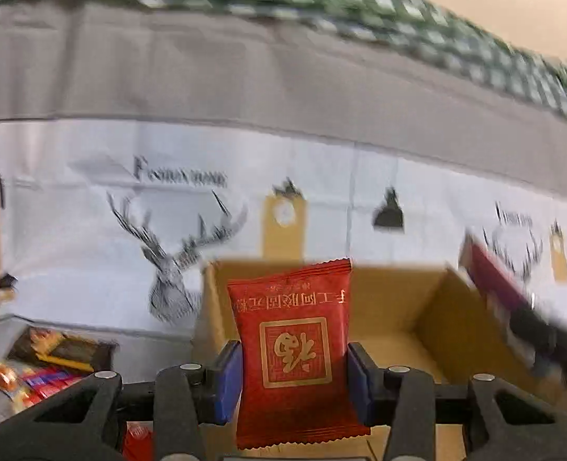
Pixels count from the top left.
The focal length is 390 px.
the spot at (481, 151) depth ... 63.9 cm
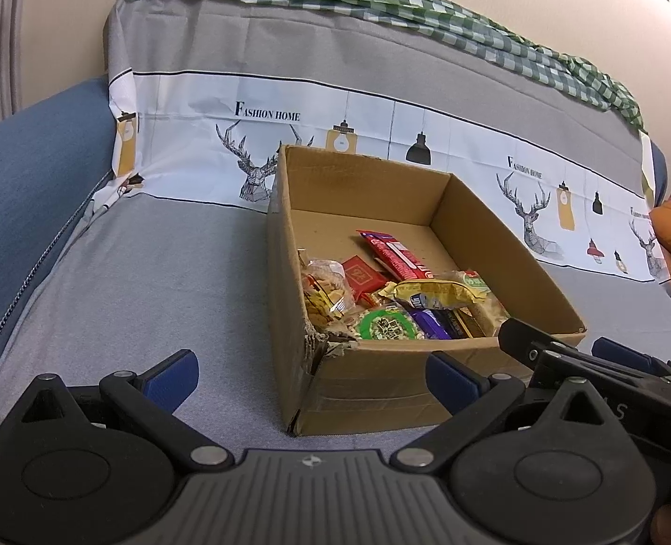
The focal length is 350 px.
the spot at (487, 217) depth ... 45.5 cm
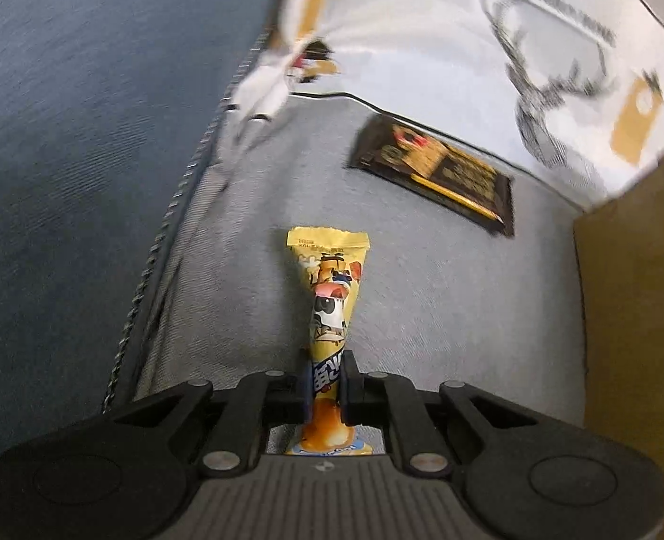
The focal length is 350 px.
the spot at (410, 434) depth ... 6.8 cm
